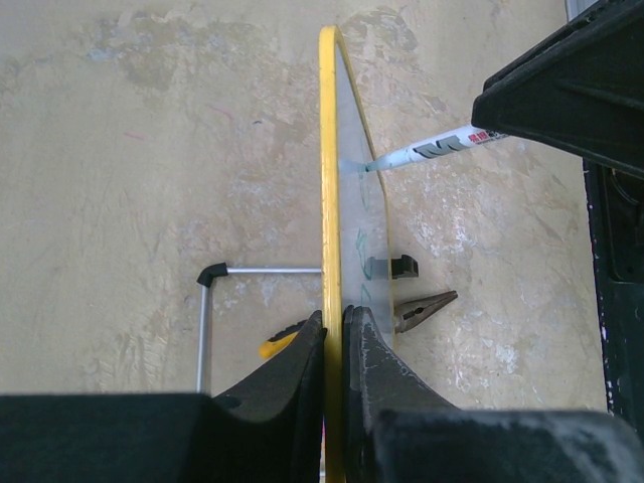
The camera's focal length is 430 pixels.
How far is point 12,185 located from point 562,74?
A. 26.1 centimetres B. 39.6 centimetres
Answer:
B
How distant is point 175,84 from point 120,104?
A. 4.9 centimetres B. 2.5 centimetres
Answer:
A
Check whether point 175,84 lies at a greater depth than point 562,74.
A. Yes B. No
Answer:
A
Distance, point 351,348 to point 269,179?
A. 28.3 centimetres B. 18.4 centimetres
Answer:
A
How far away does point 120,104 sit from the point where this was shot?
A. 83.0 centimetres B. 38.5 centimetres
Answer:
B
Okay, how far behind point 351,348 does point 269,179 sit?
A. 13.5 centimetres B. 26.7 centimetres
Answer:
B
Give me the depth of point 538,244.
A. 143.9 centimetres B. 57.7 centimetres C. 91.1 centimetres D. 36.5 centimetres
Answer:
D
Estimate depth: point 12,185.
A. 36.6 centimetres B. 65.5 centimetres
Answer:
A
